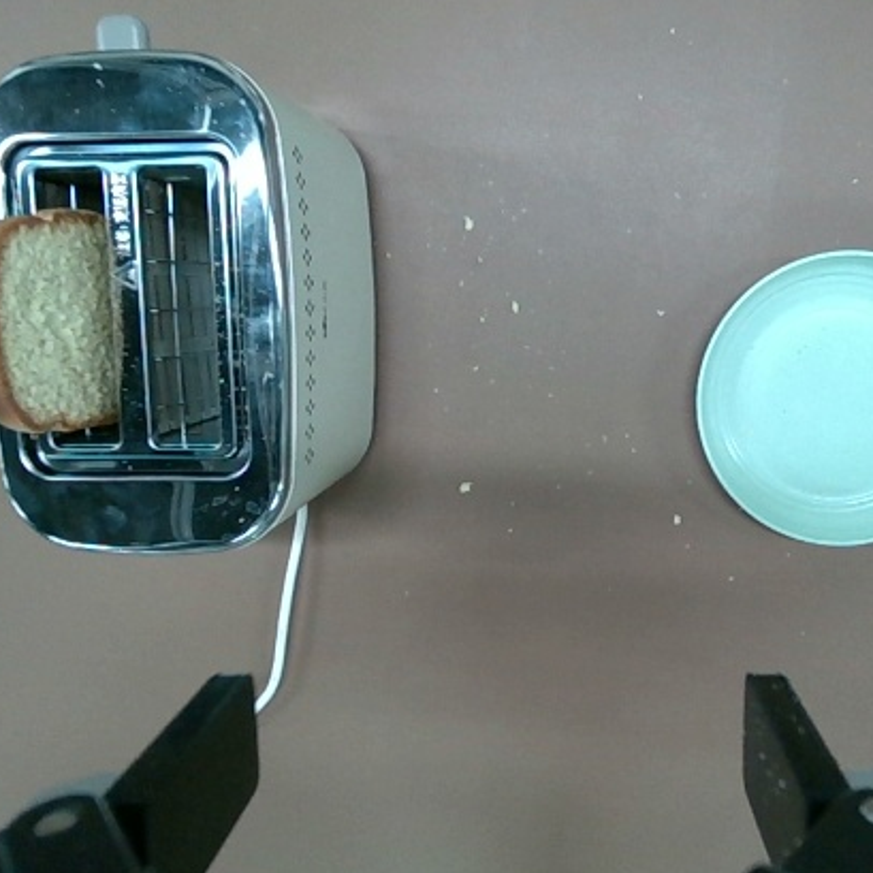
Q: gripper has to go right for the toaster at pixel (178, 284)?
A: no
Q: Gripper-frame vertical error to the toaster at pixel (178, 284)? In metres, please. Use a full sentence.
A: The up/down offset of the toaster at pixel (178, 284) from the tool axis, in the gripper's frame, is 0.087 metres up.
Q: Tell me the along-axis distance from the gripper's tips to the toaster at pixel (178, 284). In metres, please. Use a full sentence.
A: The forward distance from the fingertips along the approach axis to the toaster at pixel (178, 284) is 0.272 metres.
